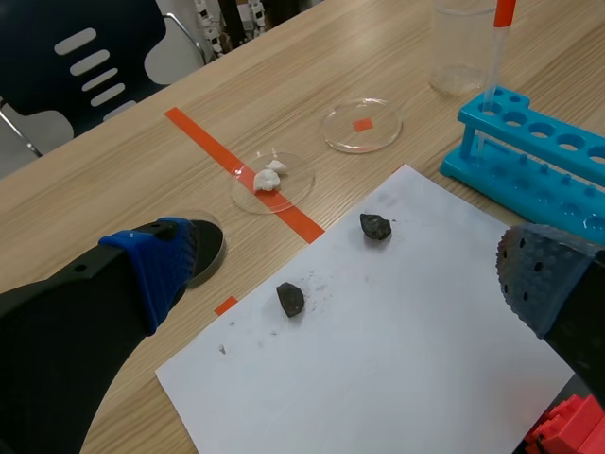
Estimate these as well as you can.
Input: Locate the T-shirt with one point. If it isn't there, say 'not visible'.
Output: not visible
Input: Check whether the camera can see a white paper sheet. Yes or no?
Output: Yes
